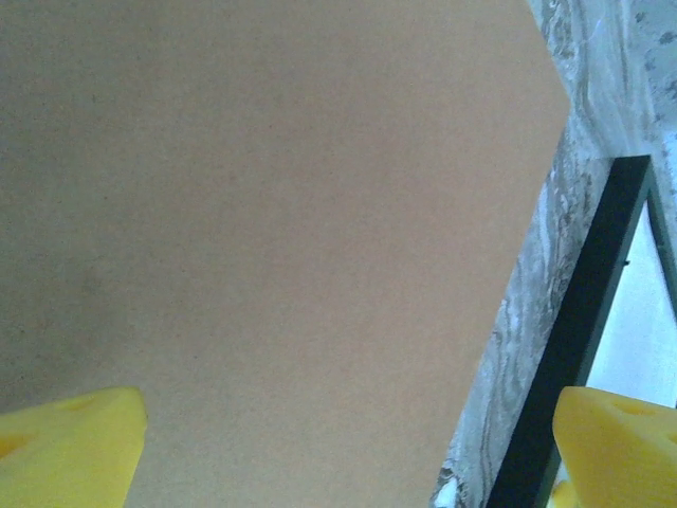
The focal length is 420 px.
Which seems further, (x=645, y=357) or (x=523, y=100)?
(x=645, y=357)

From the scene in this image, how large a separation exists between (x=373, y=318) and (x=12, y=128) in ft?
0.42

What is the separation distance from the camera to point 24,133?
9.2 centimetres

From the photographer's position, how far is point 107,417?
80 mm

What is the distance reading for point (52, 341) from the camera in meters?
0.10

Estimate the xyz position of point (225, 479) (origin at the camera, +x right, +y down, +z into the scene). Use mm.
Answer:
(-38, 72, 131)

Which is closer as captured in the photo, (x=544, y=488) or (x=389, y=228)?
(x=389, y=228)

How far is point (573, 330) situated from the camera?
0.28 meters

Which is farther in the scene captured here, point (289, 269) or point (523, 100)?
point (523, 100)

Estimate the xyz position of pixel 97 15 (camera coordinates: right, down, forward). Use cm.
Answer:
(-5.9, -5.8, 9.9)

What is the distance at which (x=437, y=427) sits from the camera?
0.680 feet

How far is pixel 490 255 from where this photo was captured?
22.7 centimetres

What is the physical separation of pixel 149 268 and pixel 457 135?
14.9 cm

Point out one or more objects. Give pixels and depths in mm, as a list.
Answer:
- board [276, 212]: 136 mm

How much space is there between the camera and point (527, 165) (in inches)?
9.64

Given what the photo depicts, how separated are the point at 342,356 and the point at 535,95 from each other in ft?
0.64

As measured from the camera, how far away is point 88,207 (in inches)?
3.98

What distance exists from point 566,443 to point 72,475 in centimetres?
9.6
